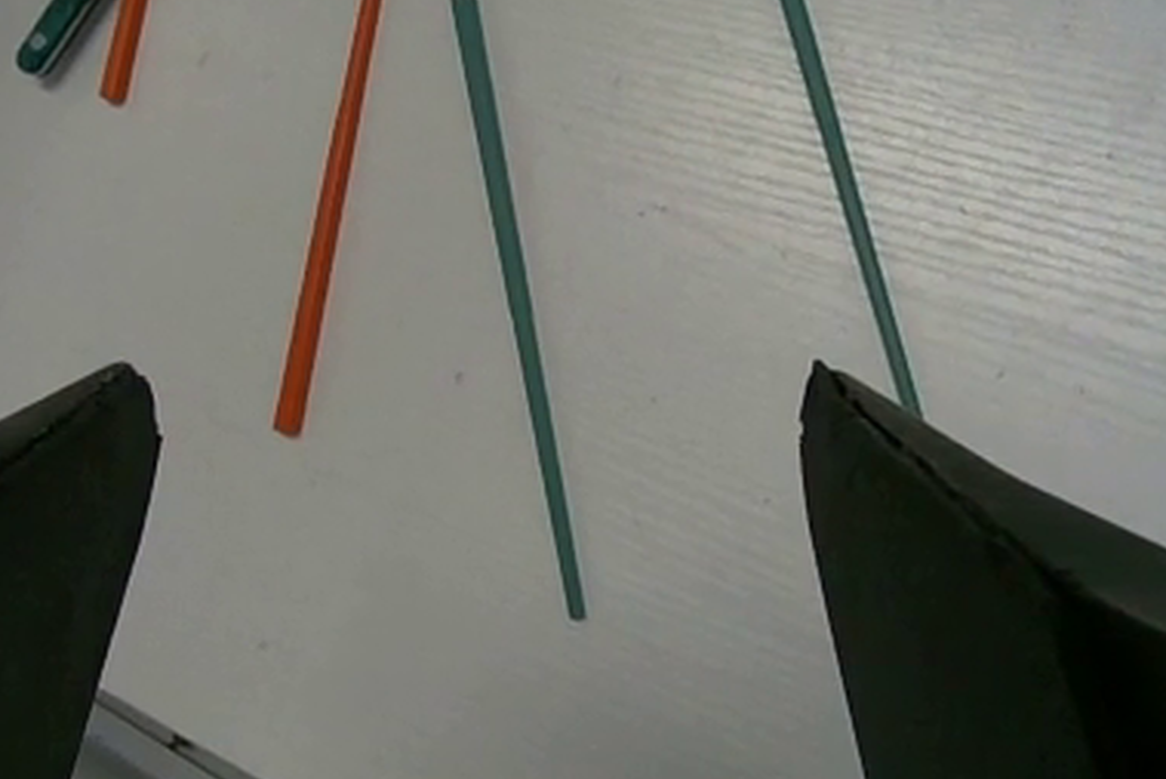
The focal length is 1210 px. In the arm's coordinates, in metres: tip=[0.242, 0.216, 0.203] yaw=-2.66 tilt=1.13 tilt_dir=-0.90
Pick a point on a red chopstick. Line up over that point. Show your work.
Red chopstick: at (290, 414)
Where the gripper would land: (752, 463)
Gap right in the image ~ -0.141 m
Gap up in the image ~ 0.015 m
Image right, in the arm's axes = (cos(yaw), sin(yaw)) = (cos(-2.66), sin(-2.66)) = (-0.886, -0.463)
Image up, in the arm's axes = (-sin(yaw), cos(yaw)) = (0.463, -0.886)
Move = gap right * image right + gap up * image up = -0.141 * (-0.886, -0.463) + 0.015 * (0.463, -0.886) = (0.132, 0.052) m
Target = tip + move = (0.242, 0.216) + (0.132, 0.052) = (0.374, 0.268) m
Distance to move = sqrt(0.132**2 + 0.052**2) = 0.142 m
Lined up before the move (within 0.02 m)? 0.142 >= 0.02, so no
